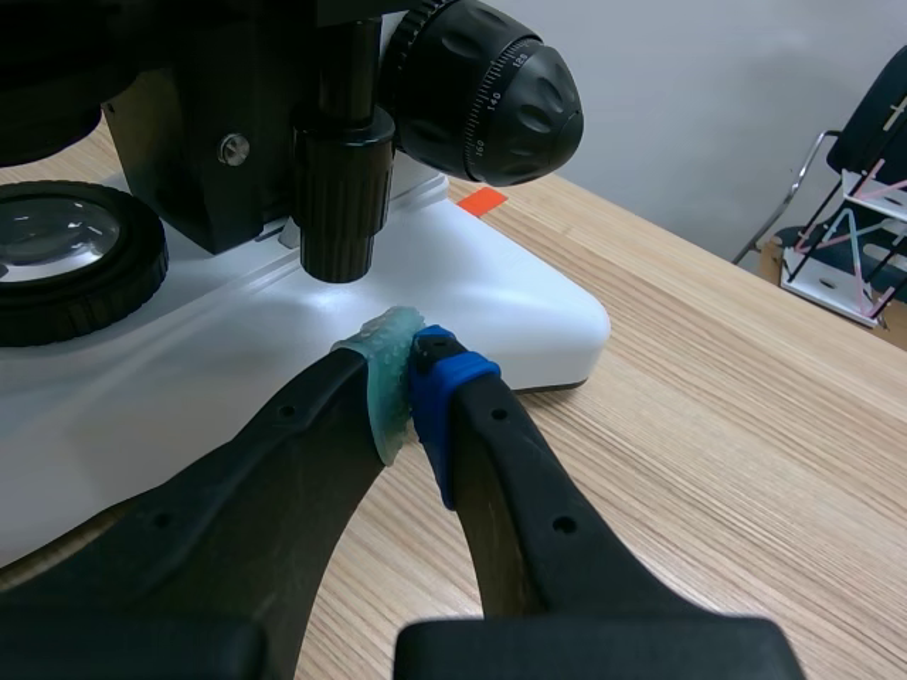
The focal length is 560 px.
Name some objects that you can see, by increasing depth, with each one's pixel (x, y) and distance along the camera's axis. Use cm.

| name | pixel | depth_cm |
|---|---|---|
| black and white microscope | [286, 165] | 18.2 |
| orange tape piece | [485, 200] | 38.9 |
| black chair | [877, 128] | 80.3 |

